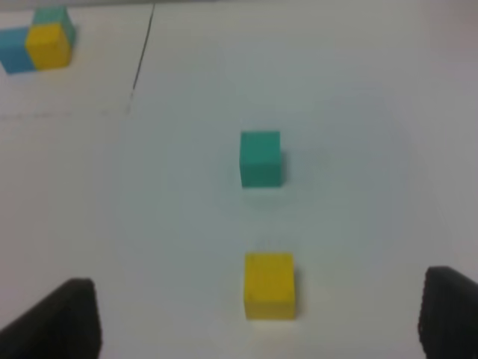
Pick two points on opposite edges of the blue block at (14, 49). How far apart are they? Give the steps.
Real size ~ 5.4 cm
Edge pixels: (12, 29), (18, 72)
Size in the image = sqrt((18 - 12)**2 + (72 - 29)**2) = 43 px
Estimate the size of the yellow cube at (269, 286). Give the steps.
Real size ~ 5.2 cm
Edge pixels: (269, 253), (269, 318)
Size in the image = 318 - 253 = 65 px
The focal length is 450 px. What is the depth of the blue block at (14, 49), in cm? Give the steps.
Depth = focal length * real size / size in the image = 450 * 5.4 / 43 = 56.5 cm
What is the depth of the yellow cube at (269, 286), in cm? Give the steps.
Depth = focal length * real size / size in the image = 450 * 5.2 / 65 = 36.0 cm
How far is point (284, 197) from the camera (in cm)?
43.8
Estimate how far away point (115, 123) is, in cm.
52.1
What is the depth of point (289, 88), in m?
0.533
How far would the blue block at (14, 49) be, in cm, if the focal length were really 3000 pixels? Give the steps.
Depth = focal length * real size / size in the image = 3000 * 5.4 / 43 = 376.7 cm
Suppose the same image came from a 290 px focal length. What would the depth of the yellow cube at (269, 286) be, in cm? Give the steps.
Depth = focal length * real size / size in the image = 290 * 5.2 / 65 = 23.2 cm
